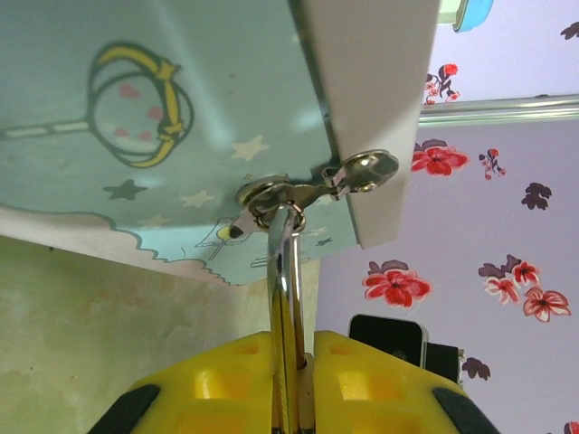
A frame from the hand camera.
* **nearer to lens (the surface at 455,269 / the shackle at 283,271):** the shackle at 283,271
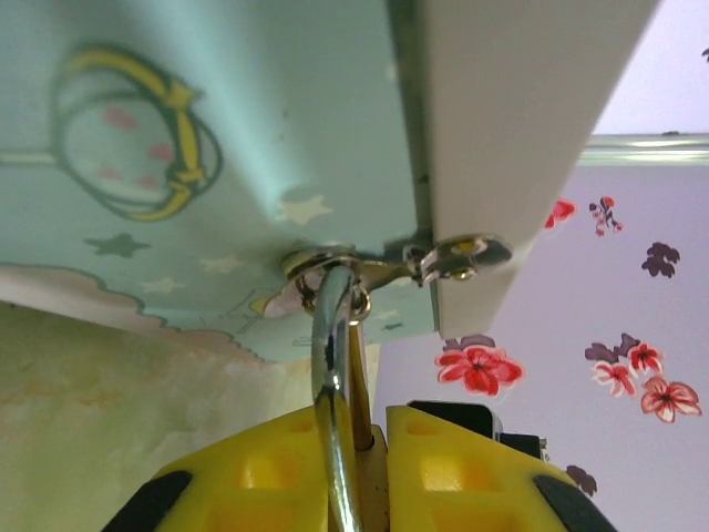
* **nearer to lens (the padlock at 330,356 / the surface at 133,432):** the padlock at 330,356
